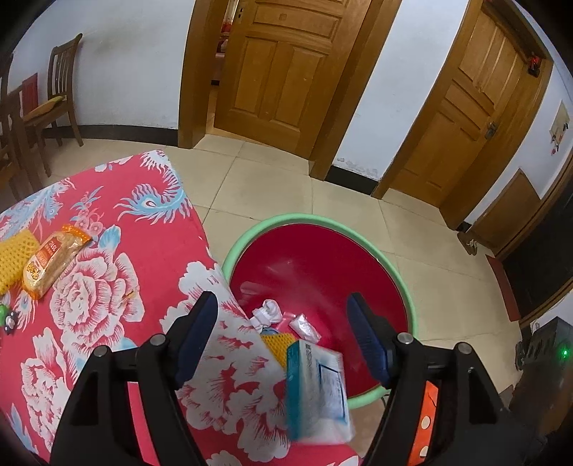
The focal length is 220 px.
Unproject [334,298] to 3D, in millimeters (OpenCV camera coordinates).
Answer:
(92, 112, 393)

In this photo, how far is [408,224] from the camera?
1348 mm

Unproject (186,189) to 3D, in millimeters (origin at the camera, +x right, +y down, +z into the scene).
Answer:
(-498, -248, 1024)

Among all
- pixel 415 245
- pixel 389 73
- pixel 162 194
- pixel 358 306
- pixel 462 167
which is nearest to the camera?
pixel 358 306

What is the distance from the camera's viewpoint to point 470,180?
130.6 centimetres

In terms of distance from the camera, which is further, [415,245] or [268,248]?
[415,245]

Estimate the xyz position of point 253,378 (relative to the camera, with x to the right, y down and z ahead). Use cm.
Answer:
(-2.4, 10.9, 14.4)

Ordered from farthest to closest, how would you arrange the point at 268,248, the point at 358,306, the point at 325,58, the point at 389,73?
the point at 325,58 > the point at 389,73 > the point at 268,248 > the point at 358,306

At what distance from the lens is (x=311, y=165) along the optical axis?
1.39 metres

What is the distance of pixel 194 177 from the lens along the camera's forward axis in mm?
1092

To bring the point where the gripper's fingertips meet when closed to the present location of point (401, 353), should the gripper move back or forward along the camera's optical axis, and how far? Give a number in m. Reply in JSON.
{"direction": "back", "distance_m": 0.065}

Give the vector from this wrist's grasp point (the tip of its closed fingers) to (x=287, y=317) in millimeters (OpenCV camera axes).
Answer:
(6, 135, 317)

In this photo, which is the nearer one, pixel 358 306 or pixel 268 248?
pixel 358 306

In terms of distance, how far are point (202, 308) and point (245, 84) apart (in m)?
1.55

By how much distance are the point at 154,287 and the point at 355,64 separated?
123.5 cm

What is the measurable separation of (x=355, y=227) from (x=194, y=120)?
1.15 meters

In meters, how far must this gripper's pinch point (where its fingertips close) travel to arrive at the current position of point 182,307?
0.10

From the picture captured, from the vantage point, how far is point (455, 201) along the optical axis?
1477mm

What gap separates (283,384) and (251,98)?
156.3 centimetres

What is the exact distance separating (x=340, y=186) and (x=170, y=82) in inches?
49.46

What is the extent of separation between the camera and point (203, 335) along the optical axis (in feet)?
0.30

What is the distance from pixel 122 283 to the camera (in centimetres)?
15.8

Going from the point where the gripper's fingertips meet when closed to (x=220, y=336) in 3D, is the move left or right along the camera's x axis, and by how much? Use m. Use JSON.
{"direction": "left", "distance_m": 0.051}

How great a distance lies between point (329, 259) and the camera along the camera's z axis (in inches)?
13.57

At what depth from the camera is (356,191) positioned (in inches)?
55.25

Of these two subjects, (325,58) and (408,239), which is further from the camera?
(408,239)
